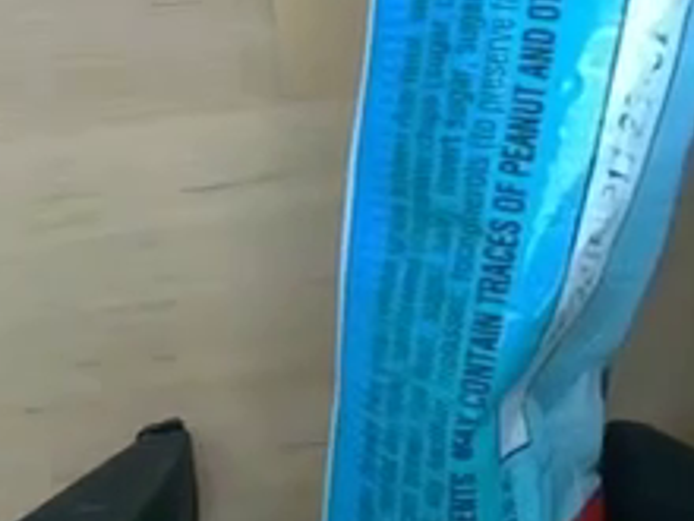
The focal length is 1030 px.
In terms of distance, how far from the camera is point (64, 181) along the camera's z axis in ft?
0.332

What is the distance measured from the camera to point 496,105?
0.078m

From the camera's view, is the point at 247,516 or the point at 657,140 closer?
the point at 657,140

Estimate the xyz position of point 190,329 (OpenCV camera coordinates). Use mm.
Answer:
(-16, 7, 105)

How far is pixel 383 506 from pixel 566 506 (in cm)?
1.6

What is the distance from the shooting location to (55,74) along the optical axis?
0.099 m

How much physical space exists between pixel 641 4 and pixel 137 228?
0.052 metres

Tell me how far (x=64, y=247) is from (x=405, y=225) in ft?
0.124

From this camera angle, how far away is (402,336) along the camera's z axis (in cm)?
8.5

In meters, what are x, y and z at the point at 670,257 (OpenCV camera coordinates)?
(0.033, 0.000, 0.107)

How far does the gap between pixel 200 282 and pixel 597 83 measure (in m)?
0.046

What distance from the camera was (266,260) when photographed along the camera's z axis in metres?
0.104

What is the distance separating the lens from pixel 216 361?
0.106 metres

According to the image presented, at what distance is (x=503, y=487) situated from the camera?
0.085 m

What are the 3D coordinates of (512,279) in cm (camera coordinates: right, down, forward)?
(1.3, 0.1, 7.9)

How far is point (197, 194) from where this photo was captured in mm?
102

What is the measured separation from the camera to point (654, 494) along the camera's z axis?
93mm

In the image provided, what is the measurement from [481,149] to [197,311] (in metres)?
0.039

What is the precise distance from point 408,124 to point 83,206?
3.7cm

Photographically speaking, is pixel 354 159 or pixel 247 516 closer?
pixel 354 159
